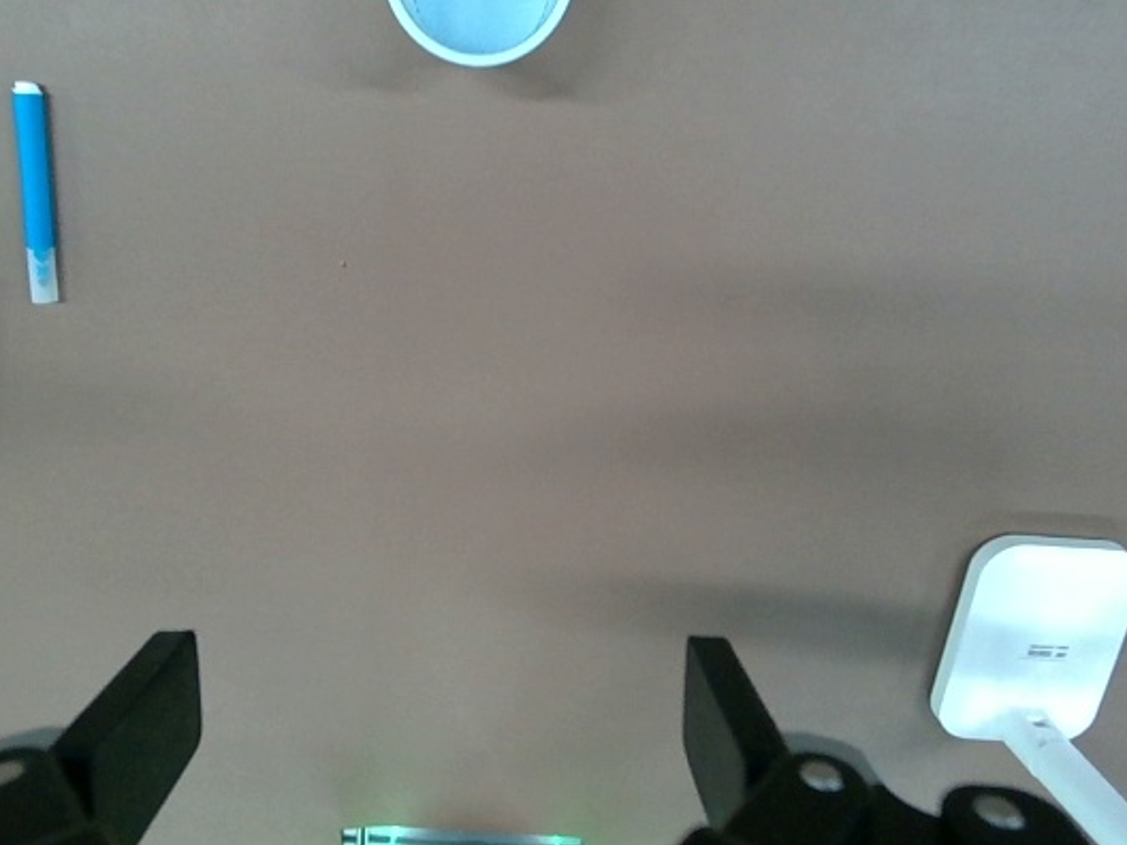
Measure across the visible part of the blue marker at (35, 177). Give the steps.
Actual size ≈ 13.4 cm
Edge pixels: (28, 81), (46, 304)
Size in the image = √((46 - 28)² + (304 - 81)²) = 224 px
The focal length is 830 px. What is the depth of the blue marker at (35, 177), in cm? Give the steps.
Depth = focal length · actual size / size in the image = 830 · 13.4 / 224 = 49.7 cm
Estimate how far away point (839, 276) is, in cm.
52.1
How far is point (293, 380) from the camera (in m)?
0.54
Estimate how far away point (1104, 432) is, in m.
0.56
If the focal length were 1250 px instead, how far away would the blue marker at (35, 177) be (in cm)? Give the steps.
Depth = focal length · actual size / size in the image = 1250 · 13.4 / 224 = 74.8 cm
